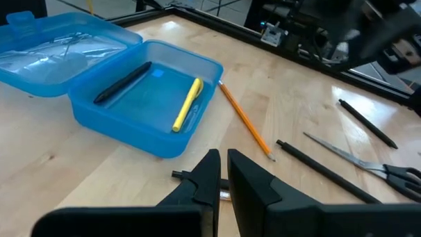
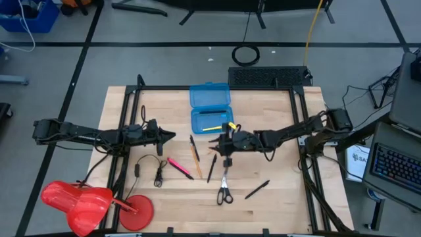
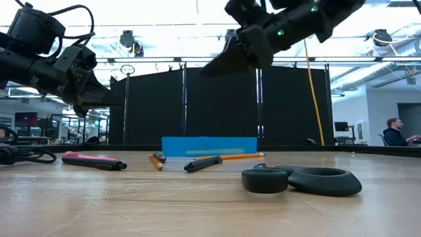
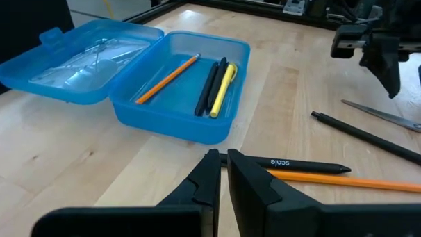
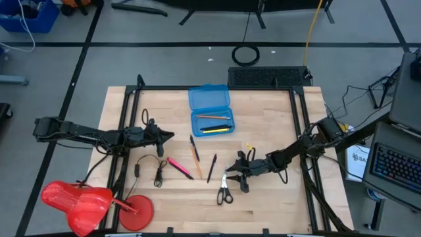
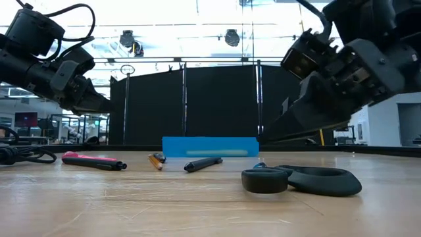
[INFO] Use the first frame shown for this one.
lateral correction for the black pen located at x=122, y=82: left
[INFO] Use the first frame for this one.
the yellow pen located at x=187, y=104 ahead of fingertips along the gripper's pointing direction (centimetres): 18.3
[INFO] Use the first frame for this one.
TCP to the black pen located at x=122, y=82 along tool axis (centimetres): 20.2
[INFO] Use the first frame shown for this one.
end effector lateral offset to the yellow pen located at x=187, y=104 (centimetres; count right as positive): -2.8
